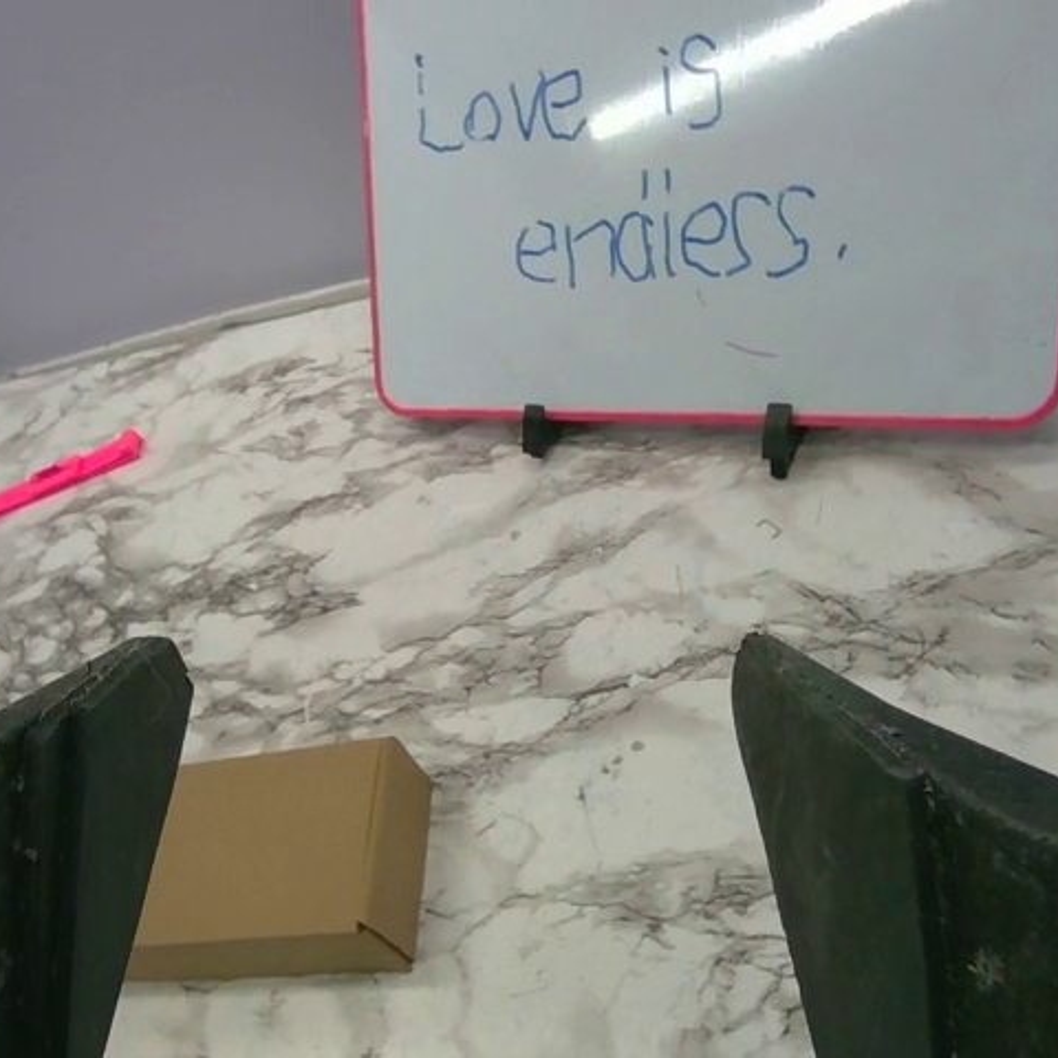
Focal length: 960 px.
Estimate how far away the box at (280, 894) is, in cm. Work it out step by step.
Physical size ~ 10.0 cm
Endpoints: (274, 755), (284, 975)
Apparent size = sqrt((284 - 274)**2 + (975 - 755)**2) = 220 px
Depth = focal length * physical size / apparent size = 960 * 10.0 / 220 = 43.6 cm
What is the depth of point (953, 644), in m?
0.439
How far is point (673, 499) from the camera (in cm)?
55.5
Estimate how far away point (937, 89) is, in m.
0.458
